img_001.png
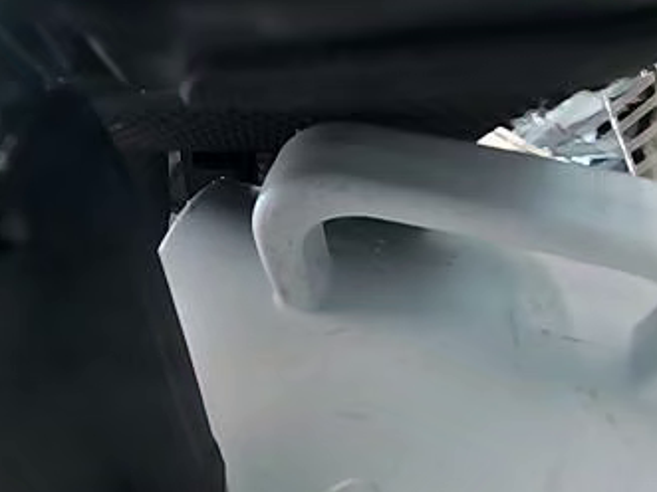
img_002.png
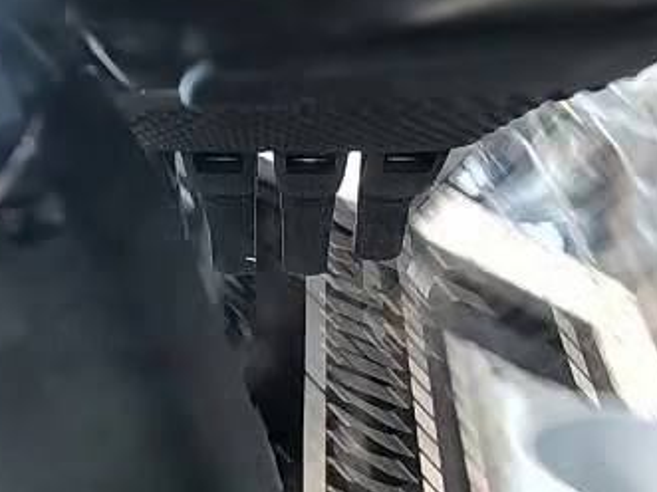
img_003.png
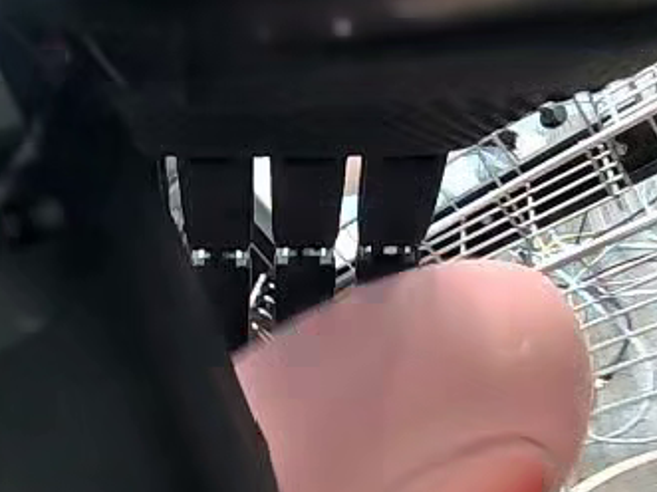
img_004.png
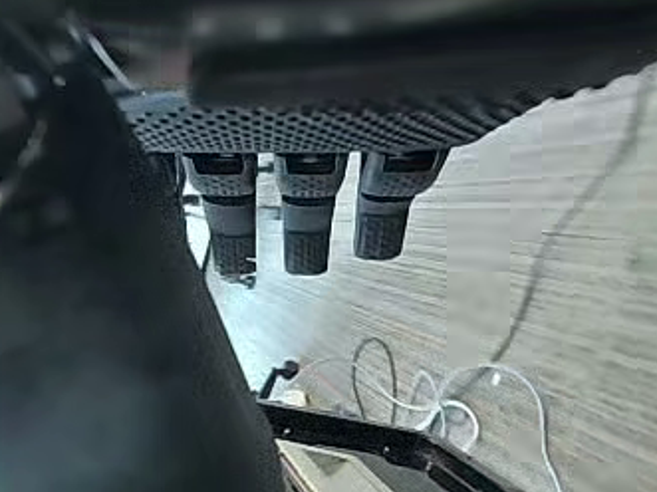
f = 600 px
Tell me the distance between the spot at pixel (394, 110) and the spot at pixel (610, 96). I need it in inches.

45.5

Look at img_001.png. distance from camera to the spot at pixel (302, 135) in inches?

3.0

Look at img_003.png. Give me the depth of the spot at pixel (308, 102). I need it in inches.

2.7

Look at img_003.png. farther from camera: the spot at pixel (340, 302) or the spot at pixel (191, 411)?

spot at pixel (340, 302)

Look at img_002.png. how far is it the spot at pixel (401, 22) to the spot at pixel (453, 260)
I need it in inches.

25.5

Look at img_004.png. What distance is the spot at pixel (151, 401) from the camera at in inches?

2.2

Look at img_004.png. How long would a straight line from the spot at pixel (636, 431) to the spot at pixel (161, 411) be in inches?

36.0

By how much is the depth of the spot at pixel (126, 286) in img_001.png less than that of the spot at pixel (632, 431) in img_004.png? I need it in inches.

30.7

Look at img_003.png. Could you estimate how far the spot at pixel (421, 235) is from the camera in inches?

4.5

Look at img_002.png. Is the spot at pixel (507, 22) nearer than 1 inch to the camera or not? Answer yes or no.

No

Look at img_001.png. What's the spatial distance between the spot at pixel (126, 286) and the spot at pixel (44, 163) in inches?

0.6

